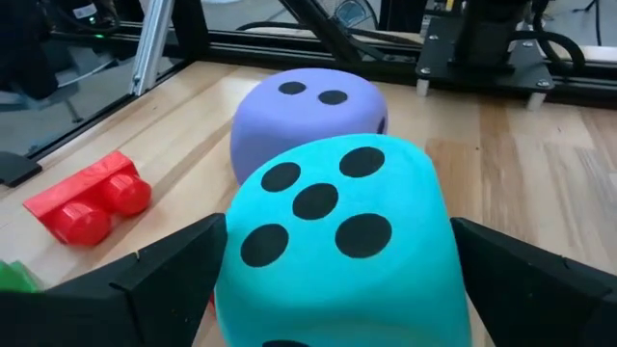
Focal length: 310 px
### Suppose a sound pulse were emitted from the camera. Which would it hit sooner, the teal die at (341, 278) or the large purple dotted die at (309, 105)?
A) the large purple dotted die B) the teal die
B

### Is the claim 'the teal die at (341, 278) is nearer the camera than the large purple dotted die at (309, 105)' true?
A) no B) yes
B

